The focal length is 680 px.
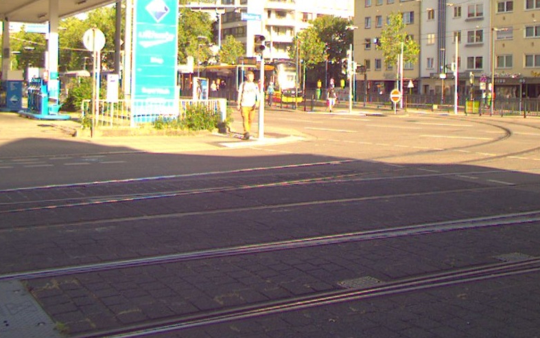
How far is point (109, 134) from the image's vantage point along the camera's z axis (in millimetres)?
16986

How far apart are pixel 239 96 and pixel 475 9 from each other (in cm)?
6403

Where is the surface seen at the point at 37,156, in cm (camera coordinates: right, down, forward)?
(-455, -24, 1311)

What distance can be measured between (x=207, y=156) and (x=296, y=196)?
4.62 m

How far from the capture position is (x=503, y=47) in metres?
70.8

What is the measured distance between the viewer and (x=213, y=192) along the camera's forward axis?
8363mm

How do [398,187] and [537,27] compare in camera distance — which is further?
[537,27]

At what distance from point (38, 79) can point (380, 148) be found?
15614mm

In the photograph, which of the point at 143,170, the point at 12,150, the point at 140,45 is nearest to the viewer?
the point at 143,170

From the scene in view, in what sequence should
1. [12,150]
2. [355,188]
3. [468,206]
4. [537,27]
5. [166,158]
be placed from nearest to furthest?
[468,206] → [355,188] → [166,158] → [12,150] → [537,27]

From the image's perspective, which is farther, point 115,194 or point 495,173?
point 495,173

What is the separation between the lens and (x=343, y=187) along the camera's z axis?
29.5 ft

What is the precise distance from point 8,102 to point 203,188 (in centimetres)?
2488

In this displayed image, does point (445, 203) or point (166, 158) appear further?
point (166, 158)

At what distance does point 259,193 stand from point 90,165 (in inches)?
166

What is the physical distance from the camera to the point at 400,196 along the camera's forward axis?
8.47 meters

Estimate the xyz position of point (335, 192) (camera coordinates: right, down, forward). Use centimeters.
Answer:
(82, 28, 866)

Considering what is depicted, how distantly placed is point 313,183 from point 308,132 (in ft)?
38.4

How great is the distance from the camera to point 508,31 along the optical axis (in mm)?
70159

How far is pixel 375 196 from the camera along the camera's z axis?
8.28 m

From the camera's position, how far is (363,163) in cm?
1170

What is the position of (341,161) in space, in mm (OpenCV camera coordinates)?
(1256, -149, 12139)

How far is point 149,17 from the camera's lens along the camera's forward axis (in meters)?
19.4
